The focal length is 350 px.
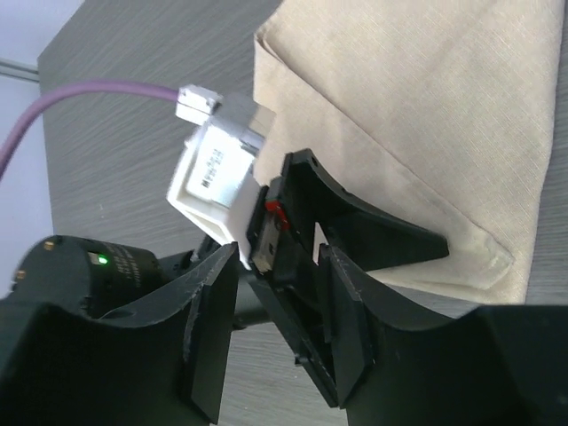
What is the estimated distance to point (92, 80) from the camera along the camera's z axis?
60.5cm

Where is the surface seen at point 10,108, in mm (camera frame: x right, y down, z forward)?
(-615, -232, 768)

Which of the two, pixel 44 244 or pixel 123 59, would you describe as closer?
pixel 44 244

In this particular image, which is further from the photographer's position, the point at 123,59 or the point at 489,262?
the point at 123,59

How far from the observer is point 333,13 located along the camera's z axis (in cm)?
29.9

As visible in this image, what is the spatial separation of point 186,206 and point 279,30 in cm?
25.4

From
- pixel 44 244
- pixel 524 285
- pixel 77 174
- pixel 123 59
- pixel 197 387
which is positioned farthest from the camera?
pixel 77 174

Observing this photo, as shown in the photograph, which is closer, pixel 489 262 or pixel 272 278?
pixel 272 278

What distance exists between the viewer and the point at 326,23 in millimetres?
304

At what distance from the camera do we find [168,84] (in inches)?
18.06

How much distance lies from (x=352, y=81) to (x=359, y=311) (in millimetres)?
253

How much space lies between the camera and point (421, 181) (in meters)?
0.26

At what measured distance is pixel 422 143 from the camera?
25.7cm

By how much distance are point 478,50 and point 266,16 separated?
211 mm

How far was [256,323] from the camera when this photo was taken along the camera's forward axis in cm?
20.2

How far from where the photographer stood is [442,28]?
0.24 m

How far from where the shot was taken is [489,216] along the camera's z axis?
0.23 meters

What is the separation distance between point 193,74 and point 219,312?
1.268 ft

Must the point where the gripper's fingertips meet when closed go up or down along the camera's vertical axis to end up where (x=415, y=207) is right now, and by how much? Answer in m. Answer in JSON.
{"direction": "up", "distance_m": 0.022}

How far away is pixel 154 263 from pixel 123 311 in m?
0.12

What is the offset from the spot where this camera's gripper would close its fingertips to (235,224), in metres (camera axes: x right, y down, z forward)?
(-0.020, -0.012, 0.010)

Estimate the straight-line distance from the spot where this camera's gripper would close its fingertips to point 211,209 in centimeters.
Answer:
3.6

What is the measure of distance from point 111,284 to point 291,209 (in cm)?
9.6

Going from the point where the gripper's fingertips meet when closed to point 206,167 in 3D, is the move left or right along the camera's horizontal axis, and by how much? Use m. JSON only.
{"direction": "left", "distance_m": 0.031}

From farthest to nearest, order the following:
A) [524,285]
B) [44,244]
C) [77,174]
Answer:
[77,174]
[524,285]
[44,244]

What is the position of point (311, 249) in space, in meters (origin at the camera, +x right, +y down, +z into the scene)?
(0.015, 0.022, 0.205)

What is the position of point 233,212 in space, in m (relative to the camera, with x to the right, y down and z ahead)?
(-0.024, 0.000, 0.161)
